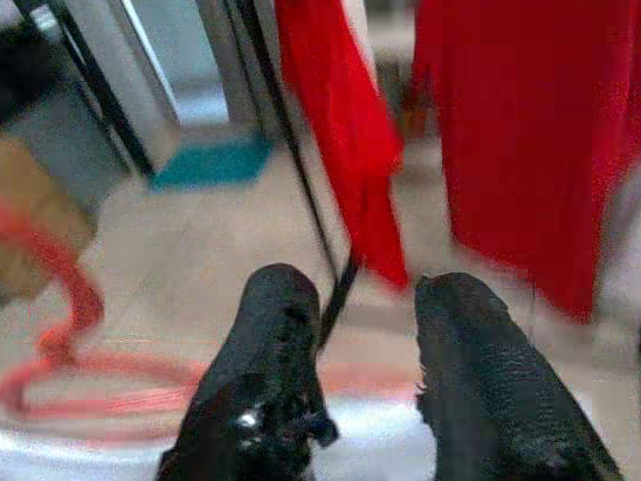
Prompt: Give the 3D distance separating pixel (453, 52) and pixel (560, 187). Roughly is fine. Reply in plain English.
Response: The distance of pixel (453, 52) from pixel (560, 187) is about 27 cm.

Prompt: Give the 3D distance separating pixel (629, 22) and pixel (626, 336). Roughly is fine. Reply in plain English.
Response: The distance of pixel (629, 22) from pixel (626, 336) is about 65 cm.

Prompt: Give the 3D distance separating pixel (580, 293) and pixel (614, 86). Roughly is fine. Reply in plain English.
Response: The distance of pixel (580, 293) from pixel (614, 86) is about 39 cm.

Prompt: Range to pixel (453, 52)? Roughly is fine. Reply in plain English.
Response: The camera sees pixel (453, 52) at a depth of 73 cm.

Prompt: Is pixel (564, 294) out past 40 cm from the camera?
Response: yep

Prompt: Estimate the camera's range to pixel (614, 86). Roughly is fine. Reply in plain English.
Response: Along the camera's viewing axis, pixel (614, 86) is 51 cm out.

